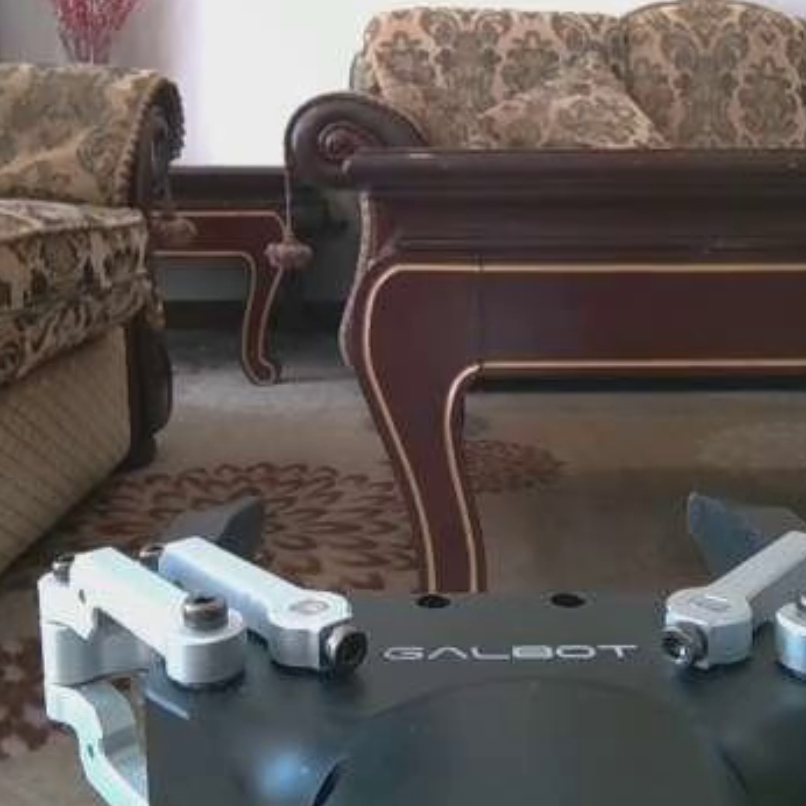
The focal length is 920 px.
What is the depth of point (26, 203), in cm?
114.1
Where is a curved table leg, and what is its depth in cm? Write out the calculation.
Position in the image: (411, 336)
Opposite edges: (410, 266), (420, 550)
Size in the image = sqrt((420 - 410)^2 + (550 - 266)^2) = 284 px
True size: about 27.5 cm
Distance = focal length * true size / size in the image = 920 * 27.5 / 284 = 89.1 cm
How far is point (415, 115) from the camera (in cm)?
208.6
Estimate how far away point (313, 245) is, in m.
2.252
